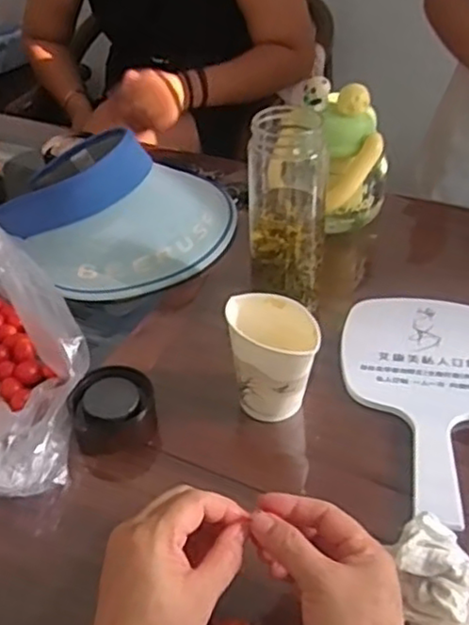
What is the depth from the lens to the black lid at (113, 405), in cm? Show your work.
Edges: (112, 365), (112, 453)
Real size parallel to the image plane ≈ 7.3 cm
Size in pixels = 453 - 365 = 88 px
Focal length ≈ 670 px
Distance from the camera = focal length · real size / size in pixels = 670 · 7.3 / 88 = 55.6 cm
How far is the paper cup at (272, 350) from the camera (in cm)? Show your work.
Edges: (272, 294), (273, 423)
Real size parallel to the image plane ≈ 10.7 cm
Size in pixels = √((273 - 272)² + (423 - 294)²) = 129 px
Distance from the camera = focal length · real size / size in pixels = 670 · 10.7 / 129 = 55.6 cm
